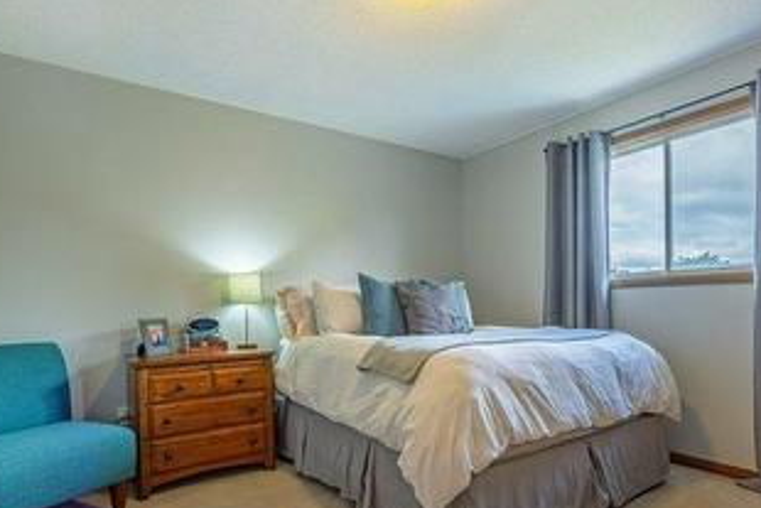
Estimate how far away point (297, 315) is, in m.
3.449
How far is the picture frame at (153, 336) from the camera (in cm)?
301.4
